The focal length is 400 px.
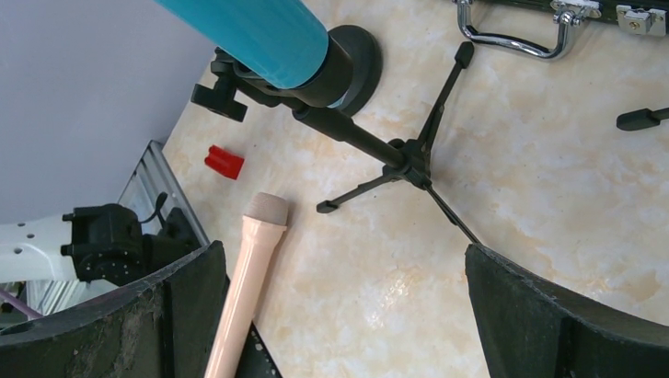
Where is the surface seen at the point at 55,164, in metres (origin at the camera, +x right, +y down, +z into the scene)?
(-0.482, -0.043, 0.709)

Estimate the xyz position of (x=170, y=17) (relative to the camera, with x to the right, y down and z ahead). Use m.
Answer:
(-0.273, -0.288, 0.683)

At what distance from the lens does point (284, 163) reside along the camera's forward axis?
0.493 metres

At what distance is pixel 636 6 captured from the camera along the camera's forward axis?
23.7 cm

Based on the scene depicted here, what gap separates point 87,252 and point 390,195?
13.47 inches

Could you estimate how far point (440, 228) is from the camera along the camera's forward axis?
1.083ft

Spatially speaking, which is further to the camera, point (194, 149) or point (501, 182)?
point (194, 149)

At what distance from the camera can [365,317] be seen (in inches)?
14.05

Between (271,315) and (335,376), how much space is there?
0.360ft

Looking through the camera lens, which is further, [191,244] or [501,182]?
[191,244]

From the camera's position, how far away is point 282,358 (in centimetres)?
41.4

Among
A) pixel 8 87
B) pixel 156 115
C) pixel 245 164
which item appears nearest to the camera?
pixel 245 164

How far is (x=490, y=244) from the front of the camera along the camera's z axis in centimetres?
29.9

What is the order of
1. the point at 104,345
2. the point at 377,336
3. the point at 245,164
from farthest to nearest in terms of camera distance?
the point at 245,164 → the point at 377,336 → the point at 104,345

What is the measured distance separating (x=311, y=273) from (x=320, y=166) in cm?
11.7

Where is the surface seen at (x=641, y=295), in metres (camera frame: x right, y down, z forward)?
(0.187, 0.065, 0.228)

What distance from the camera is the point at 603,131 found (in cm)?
26.5

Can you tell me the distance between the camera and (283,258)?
449mm

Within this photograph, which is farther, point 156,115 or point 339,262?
point 156,115

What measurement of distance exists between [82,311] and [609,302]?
276 millimetres

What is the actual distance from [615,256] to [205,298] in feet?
0.816

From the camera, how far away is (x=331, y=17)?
1.647ft

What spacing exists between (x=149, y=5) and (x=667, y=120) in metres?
0.705
